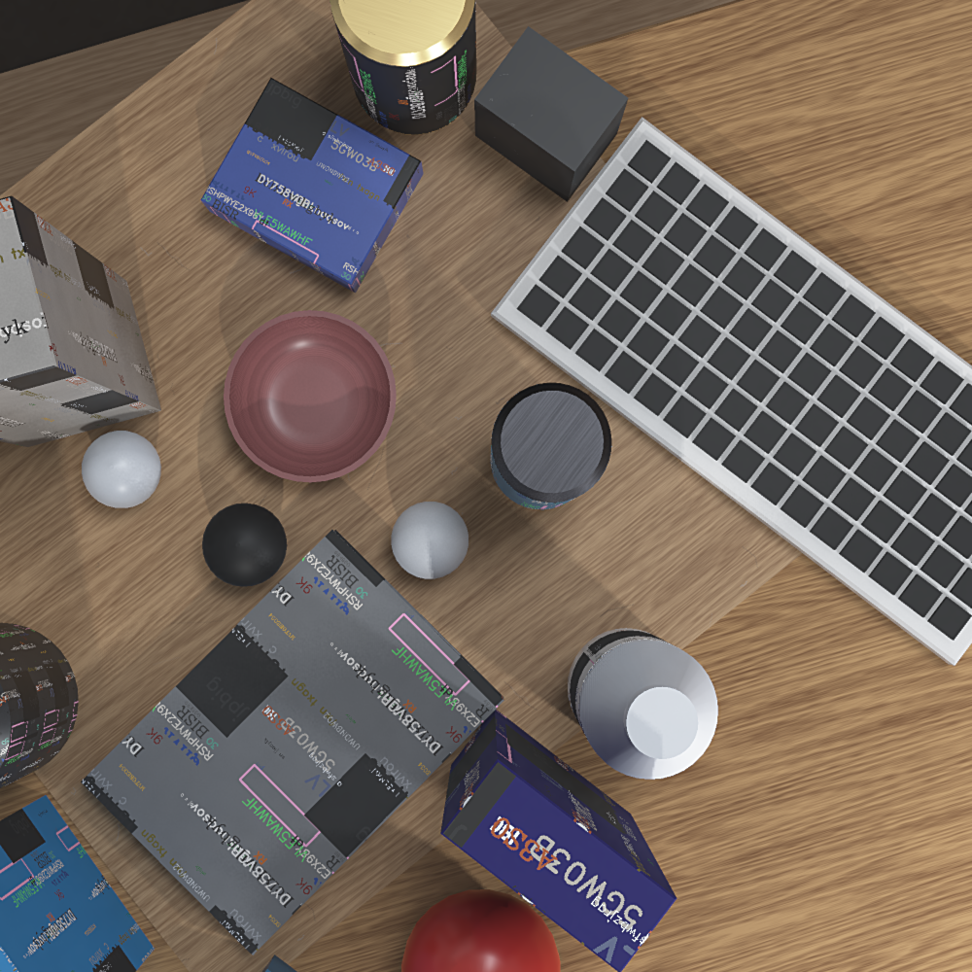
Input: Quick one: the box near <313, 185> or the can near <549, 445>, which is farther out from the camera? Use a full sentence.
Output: Of the pair the can near <549, 445> and the box near <313, 185>, the one farther out is the box.
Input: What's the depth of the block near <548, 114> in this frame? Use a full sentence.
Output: Measured from the camera, the block near <548, 114> is 730 mm away.
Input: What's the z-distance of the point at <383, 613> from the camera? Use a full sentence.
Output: Seen from the camera, the point at <383, 613> lies at a depth of 767 mm.
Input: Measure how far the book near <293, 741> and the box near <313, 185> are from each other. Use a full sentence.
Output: Going straight from the book near <293, 741> to the box near <313, 185> covers 284 mm.
